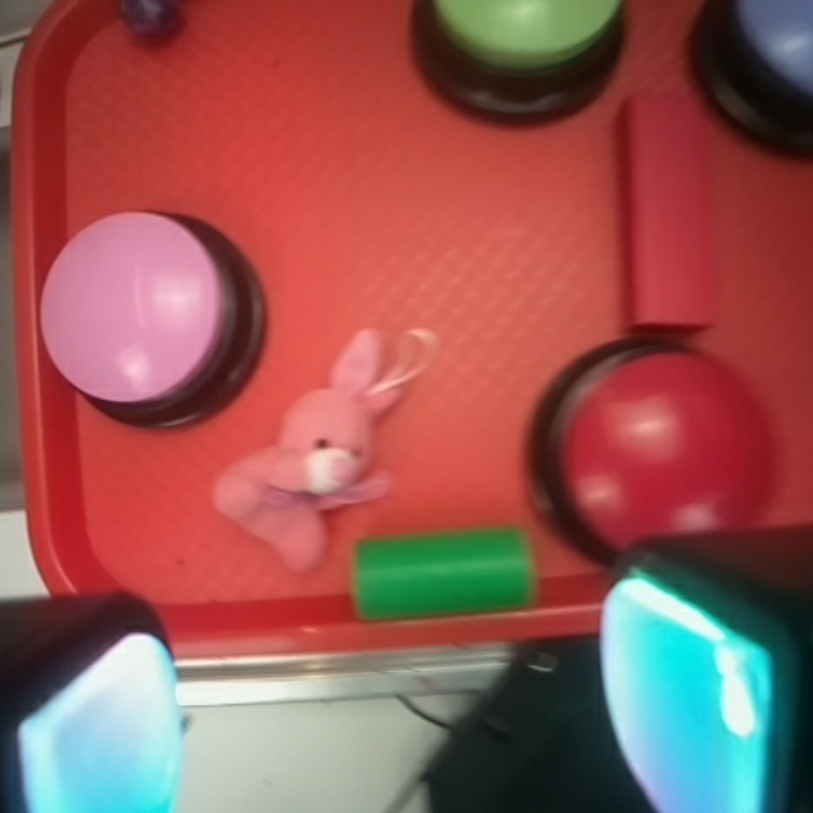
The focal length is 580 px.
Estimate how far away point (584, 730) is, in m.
0.194
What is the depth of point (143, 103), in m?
0.240
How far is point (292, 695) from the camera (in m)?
0.221
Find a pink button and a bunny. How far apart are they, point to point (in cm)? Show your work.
Pink button: pixel (132, 294), depth ≈ 20.3 cm
Bunny: pixel (275, 494), depth ≈ 19.8 cm
Gap across the image ≈ 8.8 cm
Depth gap = 20.3 - 19.8 = 0.5 cm
Straight-line distance = sqrt(gap across the image^2 + depth gap^2) = sqrt(8.8^2 + 0.5^2) = 8.8 cm
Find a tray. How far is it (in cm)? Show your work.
Position in the image: (284, 122)
Edges: (18, 328), (621, 328)
Apparent span = 621 - 18 = 603 px
Physical span ≈ 23.8 cm
Depth = focal length * physical span / apparent span = 580 * 23.8 / 603 = 22.9 cm
